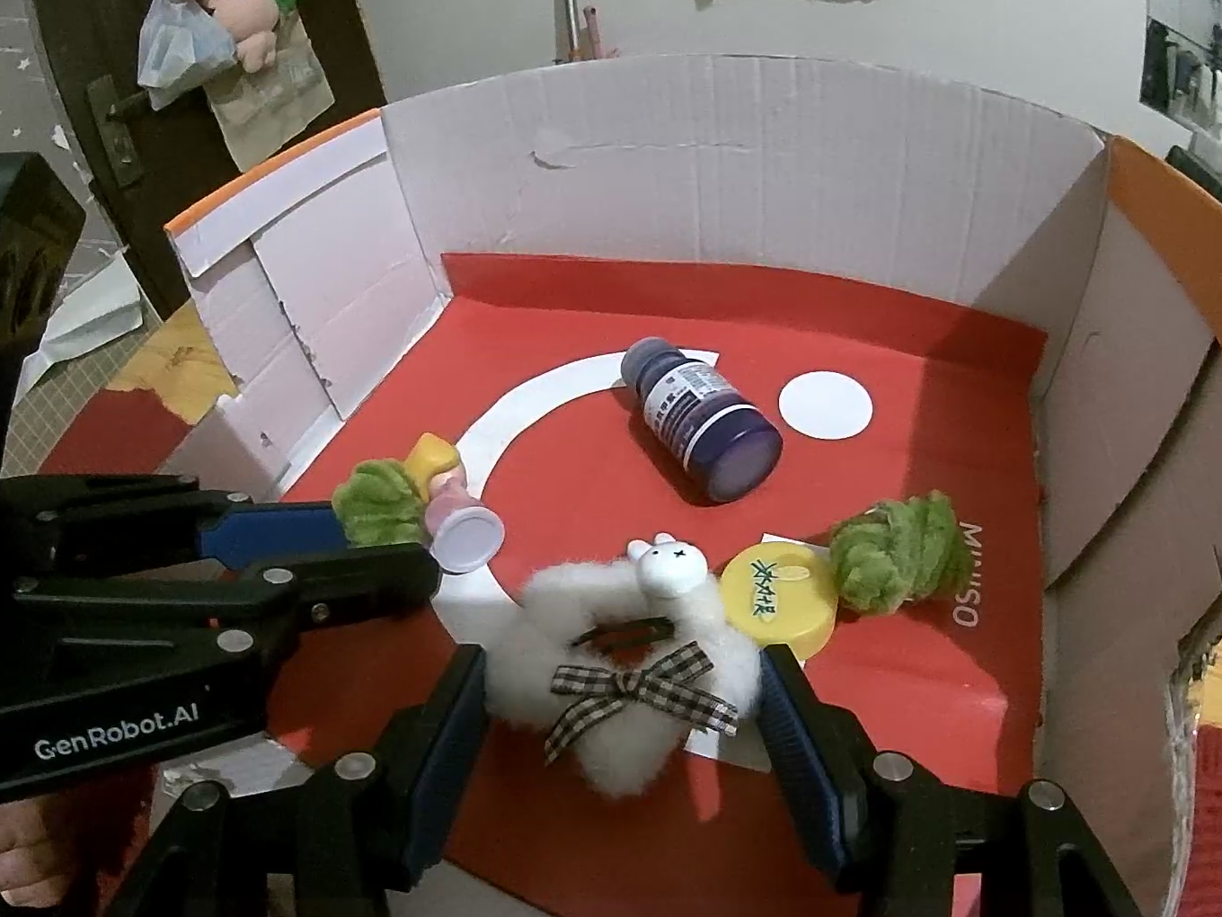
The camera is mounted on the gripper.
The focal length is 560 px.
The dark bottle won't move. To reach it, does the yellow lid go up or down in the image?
up
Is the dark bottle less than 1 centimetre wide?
no
